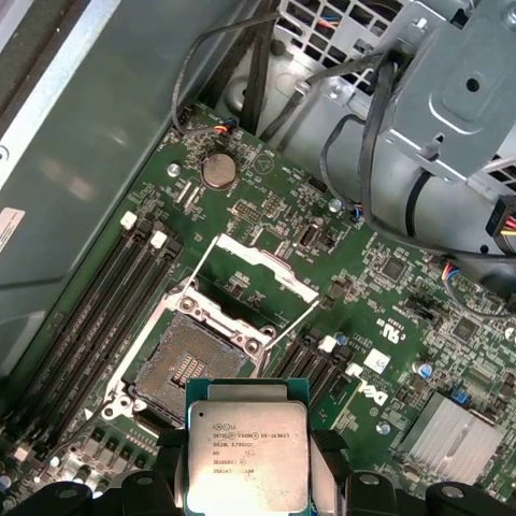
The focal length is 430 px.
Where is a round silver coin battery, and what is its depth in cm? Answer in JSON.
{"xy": [218, 170], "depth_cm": 25.6}
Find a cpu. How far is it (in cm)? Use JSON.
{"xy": [246, 457], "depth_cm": 14.3}
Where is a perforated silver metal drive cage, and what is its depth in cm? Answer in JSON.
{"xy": [474, 85], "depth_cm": 17.8}
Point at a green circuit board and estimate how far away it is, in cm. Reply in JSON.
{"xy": [378, 324], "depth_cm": 26.1}
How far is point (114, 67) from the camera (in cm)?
15.2
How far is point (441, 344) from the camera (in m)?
0.262
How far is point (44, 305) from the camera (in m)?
0.249
